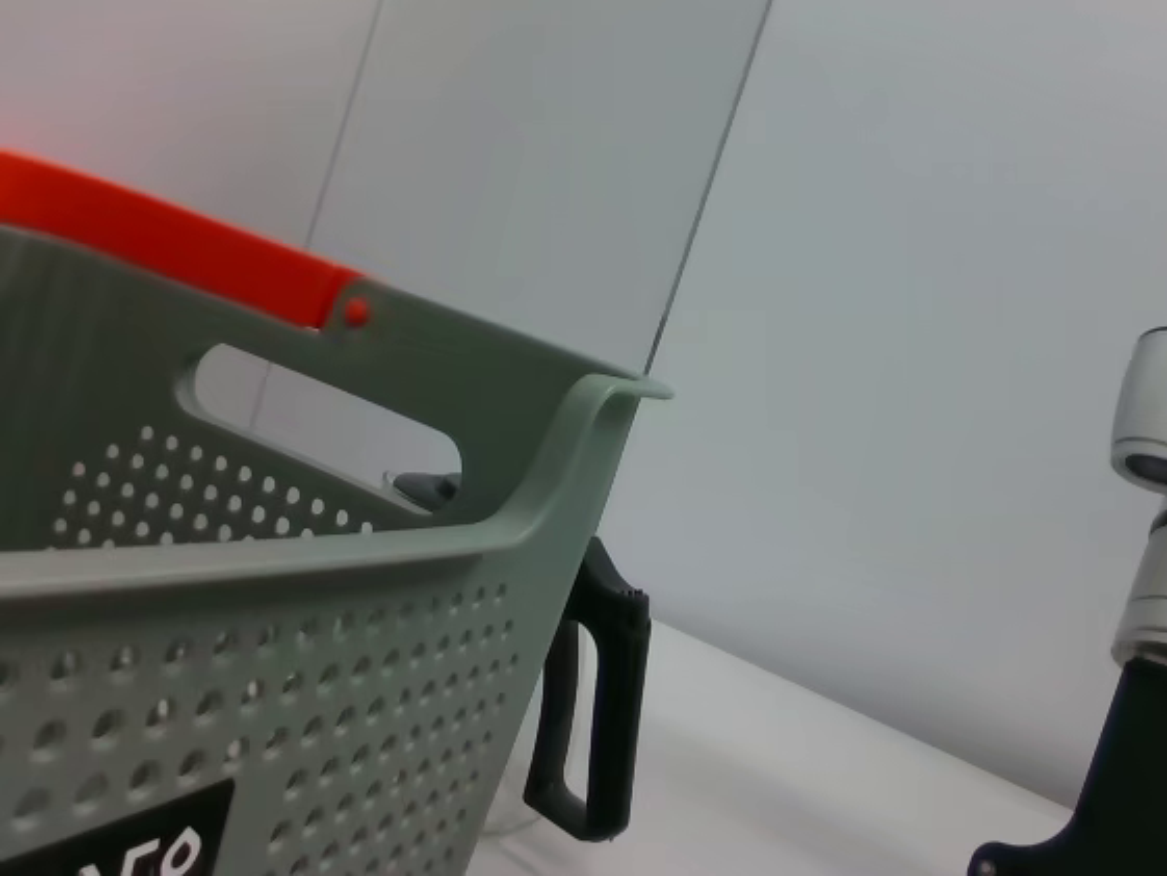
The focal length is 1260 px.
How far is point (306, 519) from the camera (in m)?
0.402
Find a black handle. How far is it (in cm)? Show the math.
Position in the image: (608, 606)
Edge pixels: (572, 834), (611, 562)
Size in pixels = √((611 − 572)² + (834 − 562)²) = 275 px
Actual size ≈ 9.8 cm
Depth = focal length × actual size / size in pixels = 1260 × 9.8 / 275 = 44.9 cm
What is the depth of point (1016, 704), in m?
0.807
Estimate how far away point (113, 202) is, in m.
0.428
